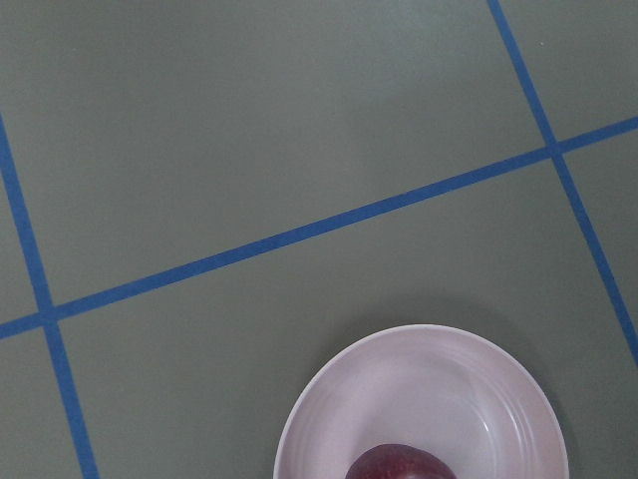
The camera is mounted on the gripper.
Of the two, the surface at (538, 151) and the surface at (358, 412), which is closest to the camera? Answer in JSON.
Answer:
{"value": "surface at (358, 412)"}
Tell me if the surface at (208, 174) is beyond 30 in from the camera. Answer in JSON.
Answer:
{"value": false}
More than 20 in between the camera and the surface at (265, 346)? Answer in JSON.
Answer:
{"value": false}
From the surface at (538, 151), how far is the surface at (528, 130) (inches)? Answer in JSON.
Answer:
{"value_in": 0.7}
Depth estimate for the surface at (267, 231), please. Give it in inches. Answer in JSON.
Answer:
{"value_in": 13.5}
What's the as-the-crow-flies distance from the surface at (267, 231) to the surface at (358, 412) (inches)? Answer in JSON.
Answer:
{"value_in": 5.7}
